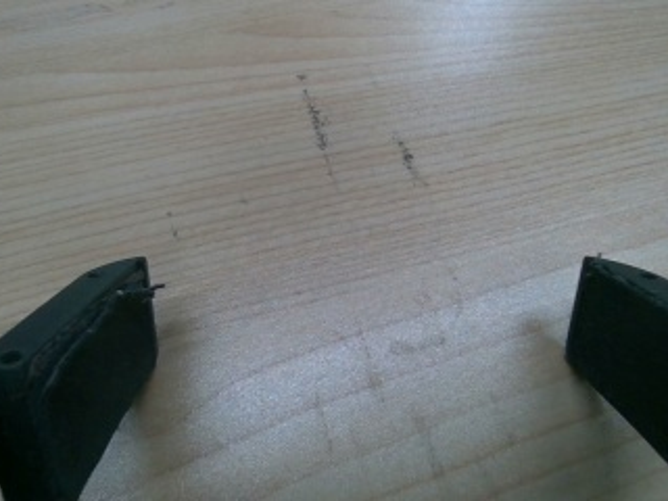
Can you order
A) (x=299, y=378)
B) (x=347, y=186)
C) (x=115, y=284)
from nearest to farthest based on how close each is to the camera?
1. (x=115, y=284)
2. (x=299, y=378)
3. (x=347, y=186)

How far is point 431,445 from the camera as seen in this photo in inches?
3.57

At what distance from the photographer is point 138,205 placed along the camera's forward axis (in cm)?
11.4

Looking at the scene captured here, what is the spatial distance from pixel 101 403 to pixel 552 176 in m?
0.12

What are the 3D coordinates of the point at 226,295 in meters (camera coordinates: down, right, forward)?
(0.010, -0.025, 0.103)

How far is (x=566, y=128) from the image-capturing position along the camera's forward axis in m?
0.13

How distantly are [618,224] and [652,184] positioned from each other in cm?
1.7

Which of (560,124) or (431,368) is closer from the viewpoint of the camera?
(431,368)

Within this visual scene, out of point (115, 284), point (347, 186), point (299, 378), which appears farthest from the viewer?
point (347, 186)

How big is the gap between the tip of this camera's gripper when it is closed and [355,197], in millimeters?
20

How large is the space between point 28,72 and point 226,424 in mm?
124

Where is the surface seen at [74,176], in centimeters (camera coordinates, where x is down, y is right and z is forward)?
(-2.0, -7.0, 11.7)

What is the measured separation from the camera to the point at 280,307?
102mm

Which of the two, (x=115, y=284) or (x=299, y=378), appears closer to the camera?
(x=115, y=284)

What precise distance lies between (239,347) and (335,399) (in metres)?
0.02

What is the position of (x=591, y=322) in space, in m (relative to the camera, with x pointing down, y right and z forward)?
(0.013, 0.046, 0.083)

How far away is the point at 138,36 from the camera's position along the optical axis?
0.467 ft

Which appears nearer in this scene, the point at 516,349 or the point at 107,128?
the point at 516,349

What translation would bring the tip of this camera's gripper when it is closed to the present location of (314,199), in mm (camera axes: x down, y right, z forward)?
(-20, -10, 3)

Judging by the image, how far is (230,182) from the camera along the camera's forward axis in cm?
11.7

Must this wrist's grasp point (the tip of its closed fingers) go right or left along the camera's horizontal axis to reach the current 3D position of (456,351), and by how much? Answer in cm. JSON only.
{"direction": "right", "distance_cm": 2.2}

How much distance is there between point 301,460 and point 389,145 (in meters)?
0.08

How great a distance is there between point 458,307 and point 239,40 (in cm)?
10.6

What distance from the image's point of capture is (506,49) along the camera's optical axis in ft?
0.47

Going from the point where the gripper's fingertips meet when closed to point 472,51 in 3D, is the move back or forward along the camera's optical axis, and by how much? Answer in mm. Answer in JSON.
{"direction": "forward", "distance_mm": 30}

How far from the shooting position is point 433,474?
0.09 m

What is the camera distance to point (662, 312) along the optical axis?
69 mm
